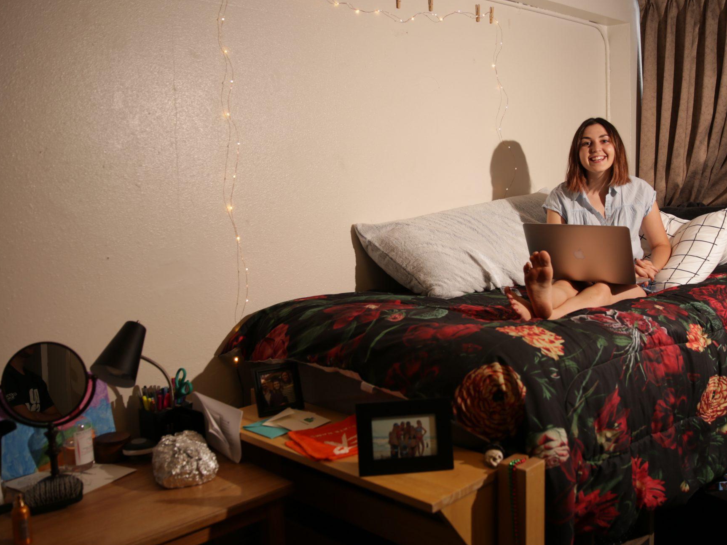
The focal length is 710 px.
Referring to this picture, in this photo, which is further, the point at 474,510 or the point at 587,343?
the point at 587,343

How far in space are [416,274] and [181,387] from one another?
0.86 metres

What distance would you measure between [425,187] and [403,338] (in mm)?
1292

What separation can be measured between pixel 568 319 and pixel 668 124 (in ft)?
7.43

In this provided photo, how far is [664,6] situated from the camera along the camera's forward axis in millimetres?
3694

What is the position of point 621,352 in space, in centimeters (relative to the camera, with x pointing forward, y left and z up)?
(179, -67, -21)

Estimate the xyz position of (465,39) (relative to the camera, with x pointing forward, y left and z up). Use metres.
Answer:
(3.09, -0.45, 1.02)

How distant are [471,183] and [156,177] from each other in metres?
1.47

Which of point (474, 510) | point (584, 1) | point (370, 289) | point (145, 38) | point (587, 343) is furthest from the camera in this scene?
point (584, 1)

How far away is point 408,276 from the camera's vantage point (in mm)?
2511

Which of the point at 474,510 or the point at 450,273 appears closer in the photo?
the point at 474,510

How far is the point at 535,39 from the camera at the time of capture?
3440 millimetres

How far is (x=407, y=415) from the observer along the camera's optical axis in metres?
1.51

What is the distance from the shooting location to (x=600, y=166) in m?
2.84

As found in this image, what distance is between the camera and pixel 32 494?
1.69 meters

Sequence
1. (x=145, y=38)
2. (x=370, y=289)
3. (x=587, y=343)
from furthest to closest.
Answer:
(x=370, y=289) → (x=145, y=38) → (x=587, y=343)

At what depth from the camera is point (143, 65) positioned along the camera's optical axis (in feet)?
7.08

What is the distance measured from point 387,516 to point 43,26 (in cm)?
156

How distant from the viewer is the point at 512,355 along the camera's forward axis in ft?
5.17

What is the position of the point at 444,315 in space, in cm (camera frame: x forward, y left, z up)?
(199, -23, -12)

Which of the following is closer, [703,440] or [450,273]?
[703,440]

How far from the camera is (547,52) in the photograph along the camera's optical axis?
138 inches

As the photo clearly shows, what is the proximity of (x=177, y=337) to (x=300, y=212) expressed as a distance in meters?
0.61
